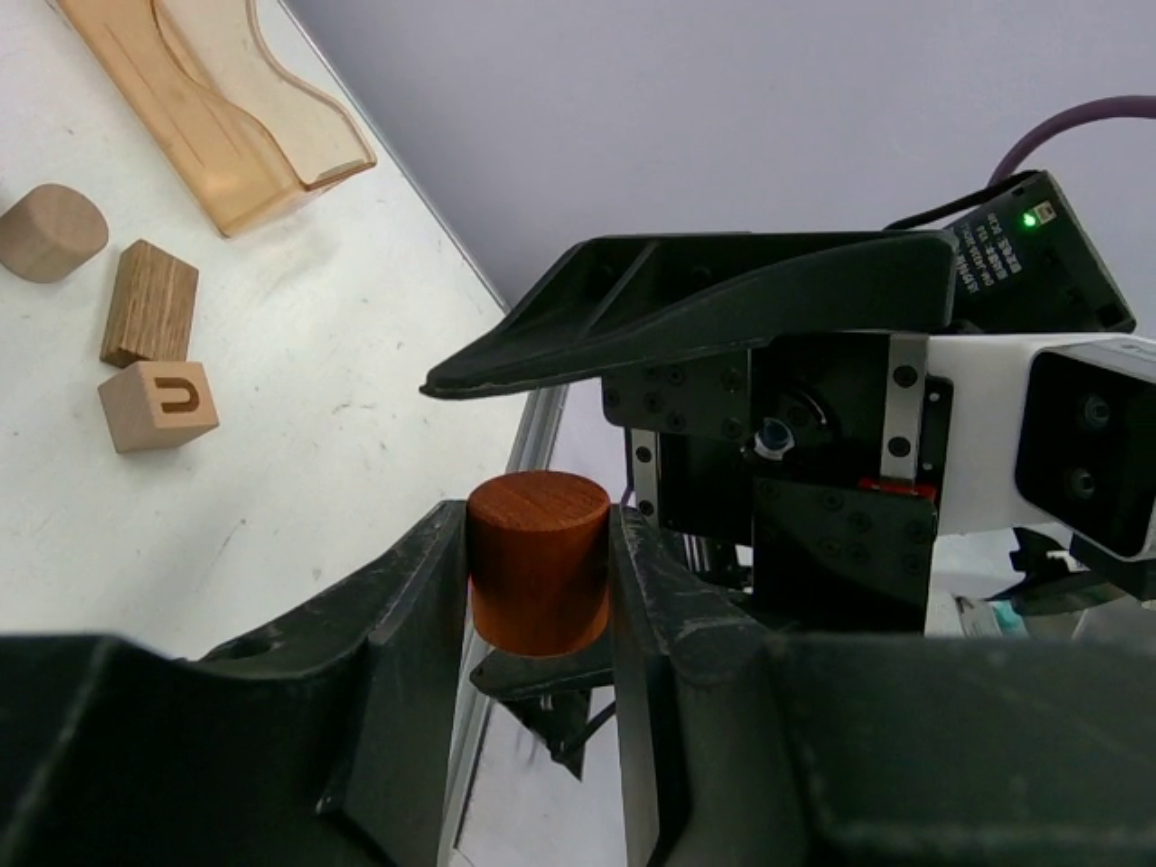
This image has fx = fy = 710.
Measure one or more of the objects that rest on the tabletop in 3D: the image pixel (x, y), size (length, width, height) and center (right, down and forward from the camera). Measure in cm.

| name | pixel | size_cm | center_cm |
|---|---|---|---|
| brown wooden block | [149, 405] | [3.3, 2.8, 3.0] | [-17.9, -0.9, 29.4] |
| brown wooden block | [150, 318] | [6.0, 3.1, 1.6] | [-19.4, -5.4, 31.4] |

